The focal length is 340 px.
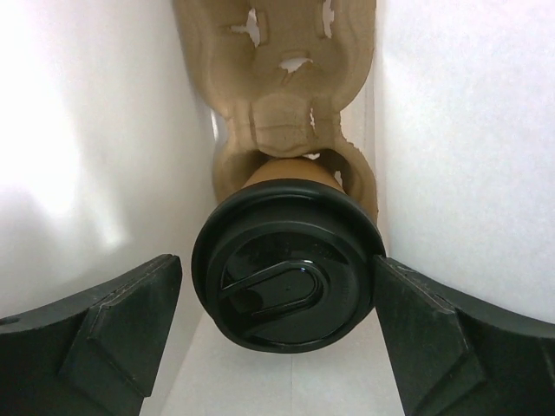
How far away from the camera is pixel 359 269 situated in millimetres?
128

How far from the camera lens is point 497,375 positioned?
2.62 inches

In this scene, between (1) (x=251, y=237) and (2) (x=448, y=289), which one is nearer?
(2) (x=448, y=289)

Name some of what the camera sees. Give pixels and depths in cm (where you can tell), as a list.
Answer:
- brown pulp carrier [286, 95]
- takeout coffee [287, 264]: 12.7 cm
- bag [460, 131]

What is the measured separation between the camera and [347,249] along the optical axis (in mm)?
124

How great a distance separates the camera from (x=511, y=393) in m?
0.06

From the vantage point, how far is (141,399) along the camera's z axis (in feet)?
0.37

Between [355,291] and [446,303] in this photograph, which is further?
[355,291]

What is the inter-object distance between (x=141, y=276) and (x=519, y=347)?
10.4cm

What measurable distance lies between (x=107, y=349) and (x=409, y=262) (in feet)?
0.49

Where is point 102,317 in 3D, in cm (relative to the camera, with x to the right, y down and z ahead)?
(-4.4, 2.8, 8.6)

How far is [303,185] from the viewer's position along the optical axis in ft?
0.43

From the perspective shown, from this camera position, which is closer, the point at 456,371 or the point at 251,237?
the point at 456,371

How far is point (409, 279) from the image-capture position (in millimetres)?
112

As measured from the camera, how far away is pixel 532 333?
6.3 cm

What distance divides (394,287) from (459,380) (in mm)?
44

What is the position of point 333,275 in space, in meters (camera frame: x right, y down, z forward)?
(0.022, 0.026, 0.129)
